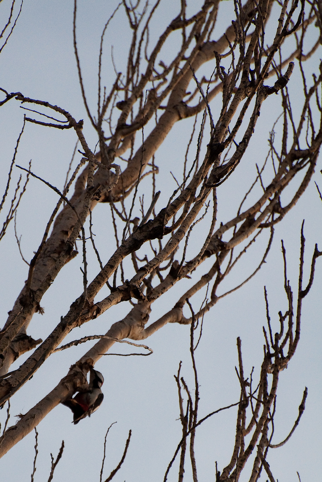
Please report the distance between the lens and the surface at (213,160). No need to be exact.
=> 1.9m
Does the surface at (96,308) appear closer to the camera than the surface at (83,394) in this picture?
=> Yes
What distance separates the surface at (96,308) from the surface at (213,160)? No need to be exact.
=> 0.6m
